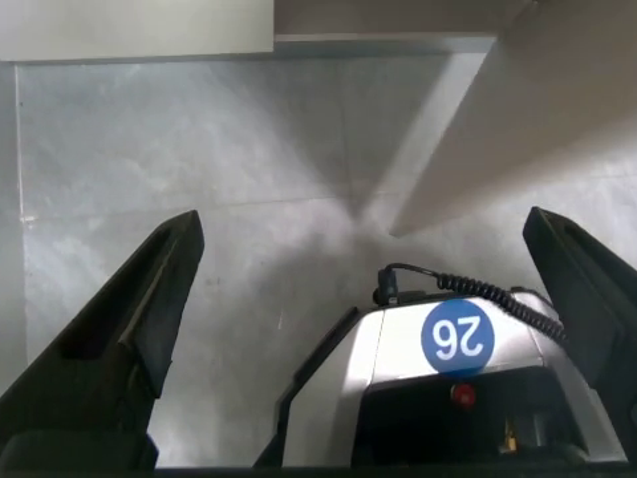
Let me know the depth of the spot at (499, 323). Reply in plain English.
Roughly 53.1 cm.

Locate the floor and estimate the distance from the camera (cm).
(242, 173), 73.2 cm

